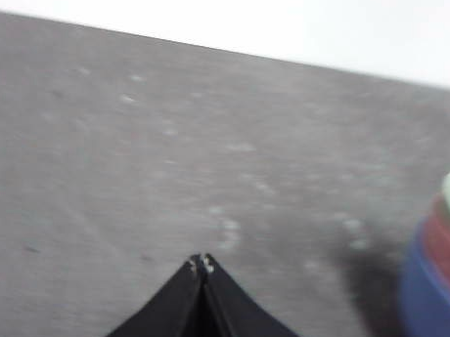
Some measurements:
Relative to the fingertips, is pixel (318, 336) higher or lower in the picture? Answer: lower
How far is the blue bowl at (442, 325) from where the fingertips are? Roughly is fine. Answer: 17 centimetres
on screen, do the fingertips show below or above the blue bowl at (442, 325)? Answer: above
